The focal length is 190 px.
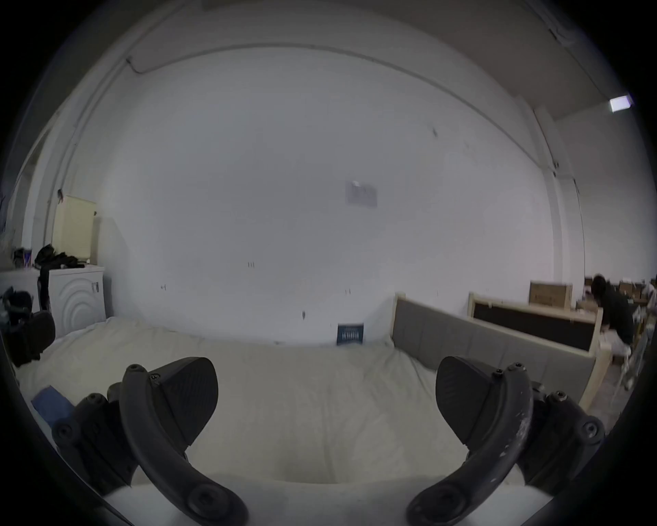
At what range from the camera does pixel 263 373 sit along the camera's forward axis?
2.356 ft

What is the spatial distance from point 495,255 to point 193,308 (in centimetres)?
262.7

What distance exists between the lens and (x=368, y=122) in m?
1.25

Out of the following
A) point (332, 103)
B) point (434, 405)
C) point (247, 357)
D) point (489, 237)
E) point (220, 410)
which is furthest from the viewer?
point (489, 237)

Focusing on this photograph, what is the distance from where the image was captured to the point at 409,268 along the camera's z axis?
1.30 meters

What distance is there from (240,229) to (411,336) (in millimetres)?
1163

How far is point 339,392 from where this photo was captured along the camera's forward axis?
2.084 ft

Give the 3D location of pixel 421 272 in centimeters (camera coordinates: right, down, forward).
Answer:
(68.2, 6.4, 132.2)

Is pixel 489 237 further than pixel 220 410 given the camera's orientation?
Yes

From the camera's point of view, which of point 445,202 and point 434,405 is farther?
point 445,202

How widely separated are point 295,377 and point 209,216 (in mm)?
1042

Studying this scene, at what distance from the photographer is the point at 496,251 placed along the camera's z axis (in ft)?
4.95

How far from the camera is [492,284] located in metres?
1.49

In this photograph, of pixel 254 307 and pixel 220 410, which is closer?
pixel 220 410

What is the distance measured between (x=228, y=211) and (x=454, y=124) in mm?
2336

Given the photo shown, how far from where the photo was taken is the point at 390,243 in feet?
4.18

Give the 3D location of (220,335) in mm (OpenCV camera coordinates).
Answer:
(-684, 452, 1056)

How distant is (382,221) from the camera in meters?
1.26

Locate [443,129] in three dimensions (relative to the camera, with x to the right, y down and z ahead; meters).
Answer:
(1.139, -1.324, 1.405)

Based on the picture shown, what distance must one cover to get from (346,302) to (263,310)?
518 millimetres

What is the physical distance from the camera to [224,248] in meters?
1.08

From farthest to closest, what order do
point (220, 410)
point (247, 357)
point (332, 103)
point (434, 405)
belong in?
1. point (332, 103)
2. point (247, 357)
3. point (434, 405)
4. point (220, 410)

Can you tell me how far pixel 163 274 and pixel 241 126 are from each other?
1.15 metres
